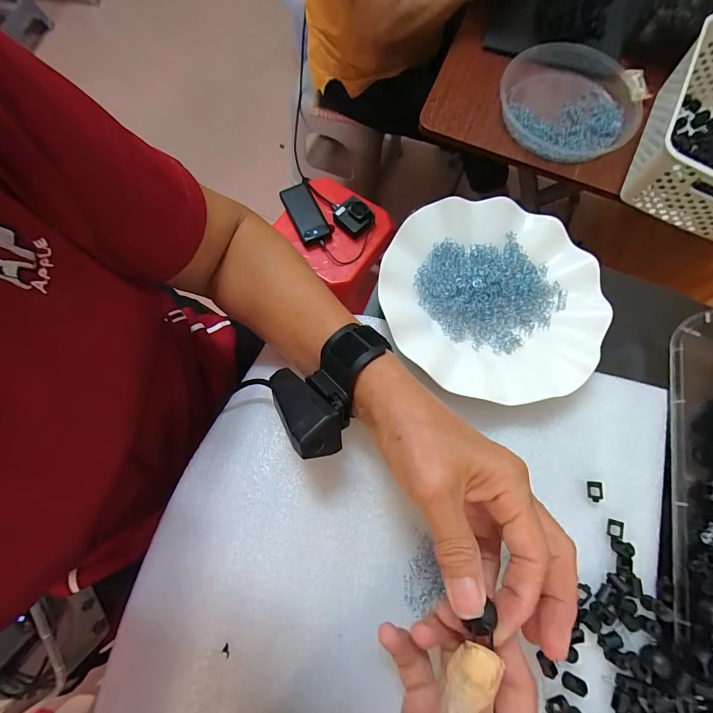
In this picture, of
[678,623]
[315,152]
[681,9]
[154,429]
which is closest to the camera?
[678,623]

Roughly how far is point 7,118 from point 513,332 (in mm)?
331

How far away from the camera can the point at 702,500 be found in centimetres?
26.8

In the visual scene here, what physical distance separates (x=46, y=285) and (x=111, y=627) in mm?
683

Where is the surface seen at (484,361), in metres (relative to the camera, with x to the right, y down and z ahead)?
(0.104, 0.004, 0.296)

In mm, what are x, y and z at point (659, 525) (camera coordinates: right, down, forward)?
(226, 126, 272)

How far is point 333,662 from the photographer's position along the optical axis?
0.24 metres

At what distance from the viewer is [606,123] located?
63.5cm

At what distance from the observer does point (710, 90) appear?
2.095 feet

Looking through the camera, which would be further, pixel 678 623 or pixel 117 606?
pixel 117 606

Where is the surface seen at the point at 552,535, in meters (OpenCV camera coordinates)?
(0.108, 0.098, 0.200)

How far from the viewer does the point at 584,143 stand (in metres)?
0.62

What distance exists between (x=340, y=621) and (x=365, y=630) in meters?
0.02

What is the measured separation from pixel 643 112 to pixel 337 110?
635 mm

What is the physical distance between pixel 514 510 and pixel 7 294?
0.926 feet

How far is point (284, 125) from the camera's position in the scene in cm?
124.6

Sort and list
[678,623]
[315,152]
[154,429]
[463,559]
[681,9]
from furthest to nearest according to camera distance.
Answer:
1. [315,152]
2. [681,9]
3. [154,429]
4. [678,623]
5. [463,559]

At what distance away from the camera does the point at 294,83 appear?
3.696ft

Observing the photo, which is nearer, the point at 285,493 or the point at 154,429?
the point at 285,493

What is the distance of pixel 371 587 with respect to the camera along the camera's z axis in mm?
255

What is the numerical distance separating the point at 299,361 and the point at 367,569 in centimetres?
15.9

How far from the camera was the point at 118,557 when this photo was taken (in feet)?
1.30
